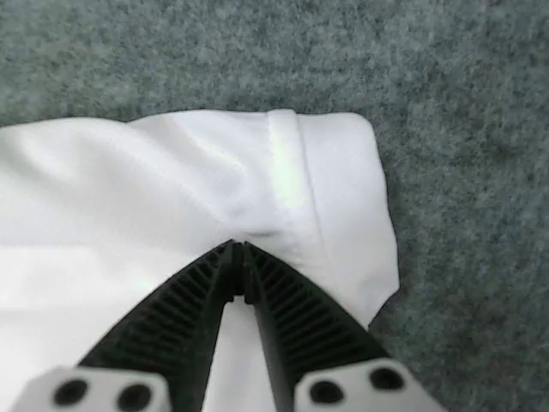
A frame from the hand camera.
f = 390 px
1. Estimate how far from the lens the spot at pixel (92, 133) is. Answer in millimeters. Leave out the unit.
114
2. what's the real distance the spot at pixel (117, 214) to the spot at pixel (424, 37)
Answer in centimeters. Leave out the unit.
10.3
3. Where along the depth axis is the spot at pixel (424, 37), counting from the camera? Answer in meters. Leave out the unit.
0.113
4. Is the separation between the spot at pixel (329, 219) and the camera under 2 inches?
no
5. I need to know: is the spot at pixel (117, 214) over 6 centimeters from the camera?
yes
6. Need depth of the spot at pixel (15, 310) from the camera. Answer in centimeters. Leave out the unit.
11.9
